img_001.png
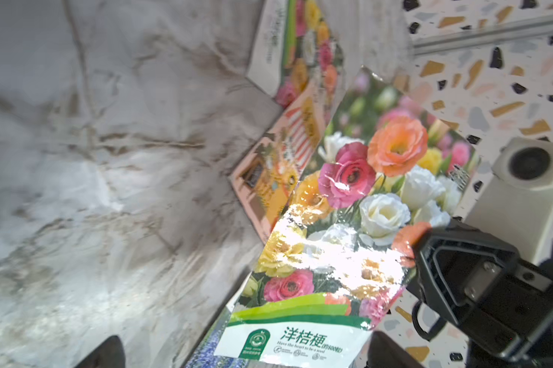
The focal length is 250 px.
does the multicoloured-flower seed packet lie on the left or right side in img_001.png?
Right.
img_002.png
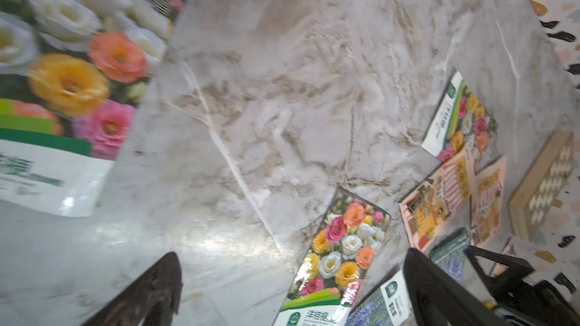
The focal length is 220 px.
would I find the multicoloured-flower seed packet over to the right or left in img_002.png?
Left.
